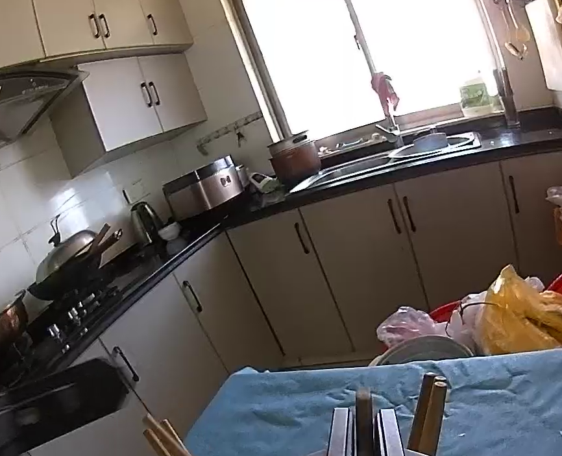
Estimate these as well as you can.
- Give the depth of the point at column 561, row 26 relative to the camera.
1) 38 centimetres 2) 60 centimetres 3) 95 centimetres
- 3
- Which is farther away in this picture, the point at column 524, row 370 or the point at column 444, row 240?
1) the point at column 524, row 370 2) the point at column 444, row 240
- 2
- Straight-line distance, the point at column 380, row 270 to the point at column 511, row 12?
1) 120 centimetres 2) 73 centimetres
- 1
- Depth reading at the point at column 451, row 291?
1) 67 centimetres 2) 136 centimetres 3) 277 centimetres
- 2
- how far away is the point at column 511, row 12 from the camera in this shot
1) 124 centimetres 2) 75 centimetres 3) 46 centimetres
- 1
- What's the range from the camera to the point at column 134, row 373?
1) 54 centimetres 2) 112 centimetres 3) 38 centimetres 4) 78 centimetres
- 2
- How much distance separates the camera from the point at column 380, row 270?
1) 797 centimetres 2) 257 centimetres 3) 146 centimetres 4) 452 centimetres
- 3
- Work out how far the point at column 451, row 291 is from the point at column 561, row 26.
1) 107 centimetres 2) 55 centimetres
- 1
